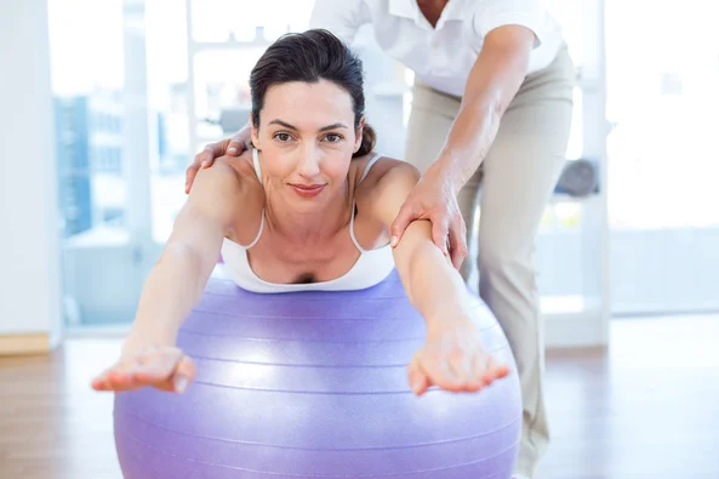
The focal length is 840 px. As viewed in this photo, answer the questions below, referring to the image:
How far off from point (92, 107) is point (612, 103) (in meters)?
2.66

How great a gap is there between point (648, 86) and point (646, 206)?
0.65 meters

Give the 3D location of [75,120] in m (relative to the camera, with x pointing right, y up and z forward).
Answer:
(-1.41, 0.59, 4.16)

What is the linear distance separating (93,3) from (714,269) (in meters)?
3.53

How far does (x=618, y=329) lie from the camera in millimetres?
3999

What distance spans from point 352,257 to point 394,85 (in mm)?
2011

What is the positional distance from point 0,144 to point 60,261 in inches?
22.9

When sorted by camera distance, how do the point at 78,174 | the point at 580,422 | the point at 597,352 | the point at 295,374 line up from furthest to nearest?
the point at 78,174 > the point at 597,352 > the point at 580,422 > the point at 295,374

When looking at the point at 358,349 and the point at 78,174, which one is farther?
the point at 78,174

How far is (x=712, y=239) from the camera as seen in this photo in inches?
179

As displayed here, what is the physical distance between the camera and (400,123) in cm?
371

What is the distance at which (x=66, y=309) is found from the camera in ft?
13.8

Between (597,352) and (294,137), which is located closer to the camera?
(294,137)

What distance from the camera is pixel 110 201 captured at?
4355 mm

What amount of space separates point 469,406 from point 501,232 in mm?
584

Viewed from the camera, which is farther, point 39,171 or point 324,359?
point 39,171

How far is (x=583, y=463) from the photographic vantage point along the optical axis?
89.8 inches

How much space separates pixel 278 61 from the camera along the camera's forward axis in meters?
1.51

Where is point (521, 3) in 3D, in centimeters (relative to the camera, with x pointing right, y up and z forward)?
(34, 49, 175)

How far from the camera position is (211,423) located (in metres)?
1.46

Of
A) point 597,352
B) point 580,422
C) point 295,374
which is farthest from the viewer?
point 597,352

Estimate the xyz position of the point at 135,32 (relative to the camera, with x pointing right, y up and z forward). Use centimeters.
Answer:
(-112, 103, 418)

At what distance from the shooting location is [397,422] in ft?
4.71
